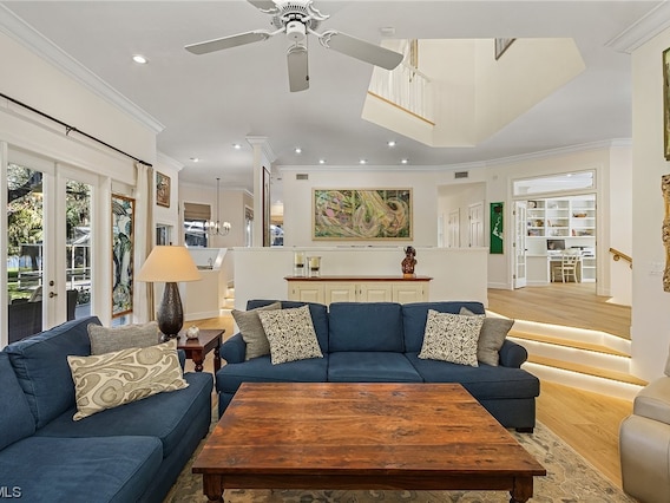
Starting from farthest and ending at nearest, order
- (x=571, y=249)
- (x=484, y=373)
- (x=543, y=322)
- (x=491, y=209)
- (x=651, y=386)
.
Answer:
(x=571, y=249), (x=491, y=209), (x=543, y=322), (x=484, y=373), (x=651, y=386)

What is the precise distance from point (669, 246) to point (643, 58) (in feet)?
5.34

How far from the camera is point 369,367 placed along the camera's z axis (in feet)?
9.15

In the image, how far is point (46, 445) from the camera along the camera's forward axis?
1.60m

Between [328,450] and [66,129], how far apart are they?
141 inches

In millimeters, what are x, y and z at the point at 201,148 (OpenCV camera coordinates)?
(-2378, -1827, 6335)

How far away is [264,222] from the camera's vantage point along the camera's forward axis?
612 centimetres

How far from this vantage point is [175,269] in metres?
2.92

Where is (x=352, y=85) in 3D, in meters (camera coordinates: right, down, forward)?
(0.18, -1.83, 4.02)

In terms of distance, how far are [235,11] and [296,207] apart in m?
5.12

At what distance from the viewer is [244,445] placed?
1606 mm

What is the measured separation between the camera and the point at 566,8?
285 cm

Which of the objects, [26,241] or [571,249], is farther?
[571,249]

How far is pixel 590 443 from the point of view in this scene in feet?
8.53

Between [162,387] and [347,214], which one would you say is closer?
[162,387]

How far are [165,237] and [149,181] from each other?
9.22ft

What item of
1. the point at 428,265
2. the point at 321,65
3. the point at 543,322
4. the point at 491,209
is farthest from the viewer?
the point at 491,209

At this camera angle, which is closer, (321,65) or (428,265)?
(321,65)

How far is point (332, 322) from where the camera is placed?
330 cm

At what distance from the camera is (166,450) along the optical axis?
1.79 meters

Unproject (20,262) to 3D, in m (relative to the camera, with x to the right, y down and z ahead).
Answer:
(-2.63, 0.09, 2.93)

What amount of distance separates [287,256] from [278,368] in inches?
102

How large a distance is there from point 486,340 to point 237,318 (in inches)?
80.1
